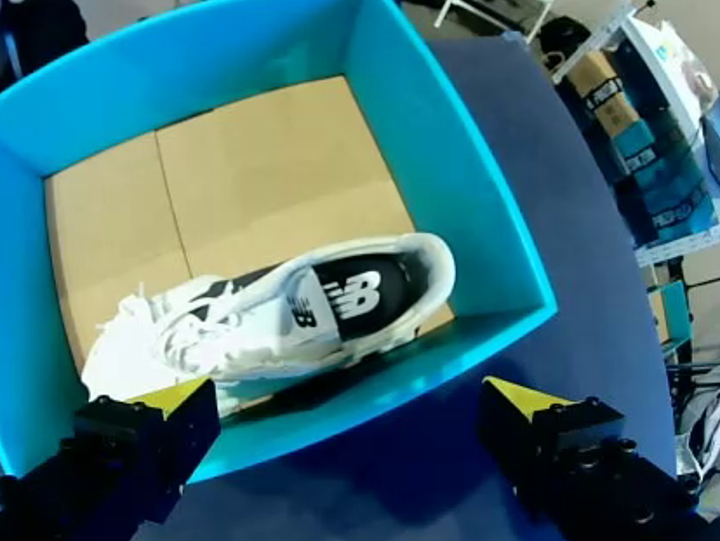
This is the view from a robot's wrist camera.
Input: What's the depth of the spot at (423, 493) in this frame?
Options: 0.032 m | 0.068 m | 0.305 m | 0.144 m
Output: 0.305 m
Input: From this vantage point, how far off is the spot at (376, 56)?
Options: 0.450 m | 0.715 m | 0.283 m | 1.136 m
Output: 0.283 m
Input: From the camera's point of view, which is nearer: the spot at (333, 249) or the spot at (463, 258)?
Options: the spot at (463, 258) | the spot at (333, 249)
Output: the spot at (333, 249)
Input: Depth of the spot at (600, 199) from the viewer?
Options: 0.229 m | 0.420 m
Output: 0.420 m
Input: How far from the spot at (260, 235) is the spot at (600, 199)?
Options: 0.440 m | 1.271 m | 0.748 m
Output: 0.440 m
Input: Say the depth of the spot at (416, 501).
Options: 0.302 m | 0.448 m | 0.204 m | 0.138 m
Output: 0.302 m
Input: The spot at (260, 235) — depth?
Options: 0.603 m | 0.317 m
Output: 0.317 m
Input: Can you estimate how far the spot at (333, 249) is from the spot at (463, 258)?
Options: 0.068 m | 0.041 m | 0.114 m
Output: 0.114 m
